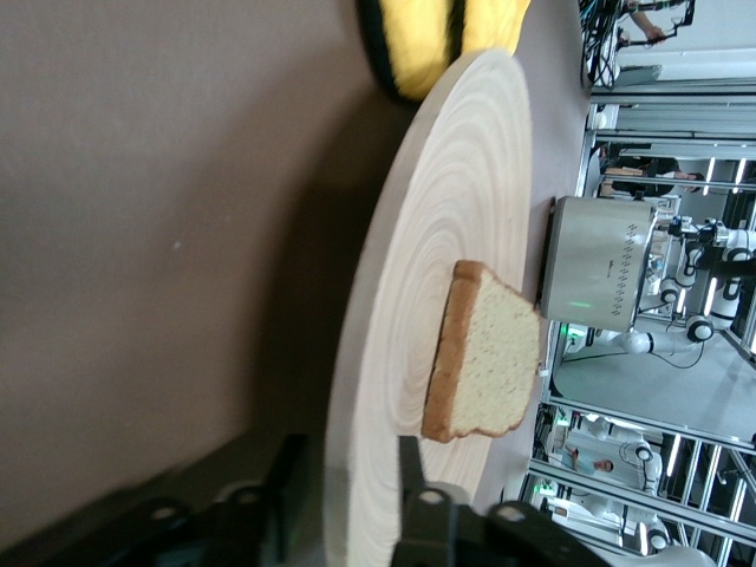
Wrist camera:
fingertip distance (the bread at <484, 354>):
0.163m
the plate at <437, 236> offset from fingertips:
Right by 0.040m; up by 0.083m; forward by 0.090m
